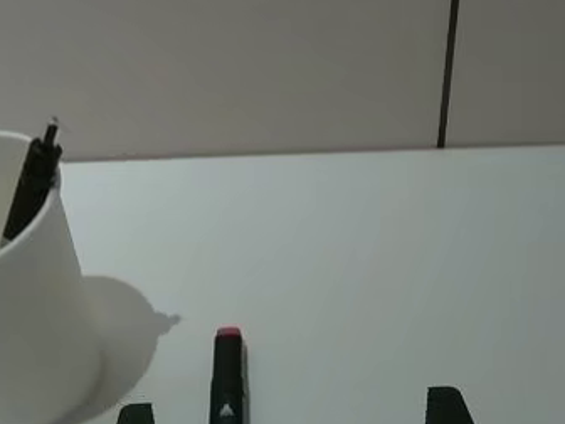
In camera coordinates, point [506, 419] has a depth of 11 inches.
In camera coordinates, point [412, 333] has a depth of 13 inches.
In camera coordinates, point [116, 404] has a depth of 12 inches.
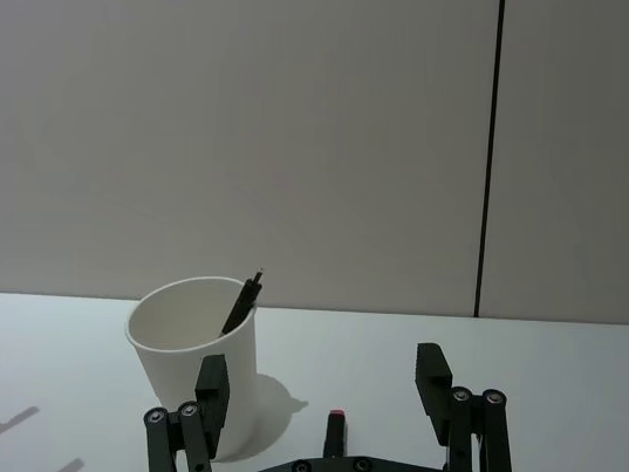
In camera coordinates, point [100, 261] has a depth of 21 inches.
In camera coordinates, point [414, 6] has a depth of 13 inches.
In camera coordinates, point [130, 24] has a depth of 15 inches.
